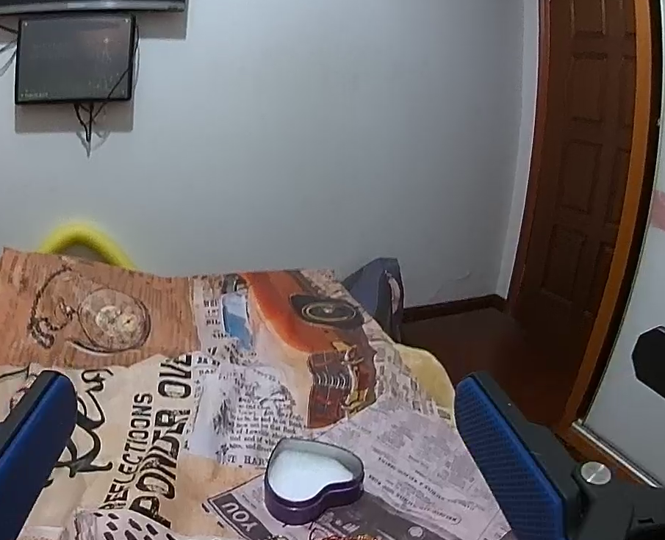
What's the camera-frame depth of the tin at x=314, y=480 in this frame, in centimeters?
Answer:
41.9 centimeters from the camera.
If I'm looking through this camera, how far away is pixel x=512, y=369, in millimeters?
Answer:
Somewhere near 1863 millimeters.
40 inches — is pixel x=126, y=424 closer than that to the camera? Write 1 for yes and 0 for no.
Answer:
1
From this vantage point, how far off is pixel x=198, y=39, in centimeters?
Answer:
Roughly 135.0 centimeters.
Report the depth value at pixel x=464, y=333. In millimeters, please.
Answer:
It's roughly 2149 millimeters from the lens.
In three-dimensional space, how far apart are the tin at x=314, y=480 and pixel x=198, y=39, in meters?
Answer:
roughly 1.434 meters
